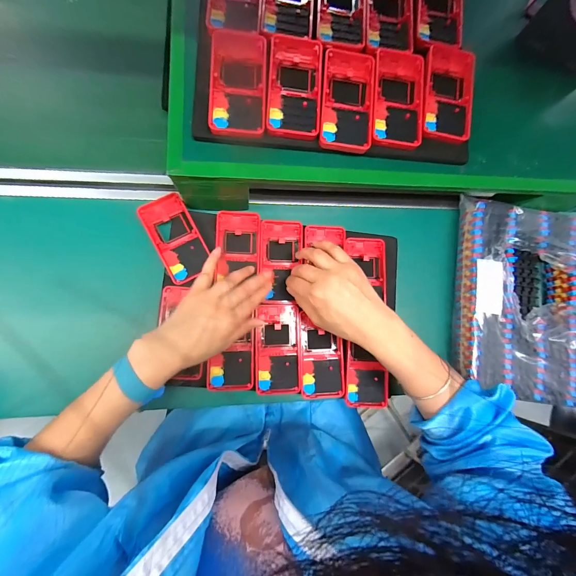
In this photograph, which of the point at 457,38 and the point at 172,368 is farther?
the point at 457,38

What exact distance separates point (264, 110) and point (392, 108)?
16.3 centimetres

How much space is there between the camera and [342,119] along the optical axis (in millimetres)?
349

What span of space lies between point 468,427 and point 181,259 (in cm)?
41.2

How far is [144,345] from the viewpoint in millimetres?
328

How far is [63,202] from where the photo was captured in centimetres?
56.7

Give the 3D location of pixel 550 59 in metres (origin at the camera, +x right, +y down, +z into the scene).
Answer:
(0.362, -0.316, 0.398)

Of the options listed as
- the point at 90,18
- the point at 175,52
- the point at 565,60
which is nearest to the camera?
the point at 175,52

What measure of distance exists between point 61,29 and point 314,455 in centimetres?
212.5

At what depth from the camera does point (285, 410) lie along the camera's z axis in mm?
474

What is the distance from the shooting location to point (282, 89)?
13.78 inches

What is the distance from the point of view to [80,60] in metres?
1.562

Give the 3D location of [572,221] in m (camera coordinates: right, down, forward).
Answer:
(0.463, -0.109, 0.471)

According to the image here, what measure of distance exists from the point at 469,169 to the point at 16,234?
2.425ft

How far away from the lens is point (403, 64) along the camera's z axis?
372 millimetres

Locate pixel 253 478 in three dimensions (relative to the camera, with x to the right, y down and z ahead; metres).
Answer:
(-0.038, 0.209, 0.316)

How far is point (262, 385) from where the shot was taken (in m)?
0.396

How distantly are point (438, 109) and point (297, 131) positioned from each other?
0.191m

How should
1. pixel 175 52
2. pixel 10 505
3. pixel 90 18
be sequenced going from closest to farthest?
pixel 10 505 < pixel 175 52 < pixel 90 18

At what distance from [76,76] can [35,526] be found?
2156 millimetres

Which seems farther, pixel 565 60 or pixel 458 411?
pixel 565 60

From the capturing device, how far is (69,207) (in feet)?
1.885
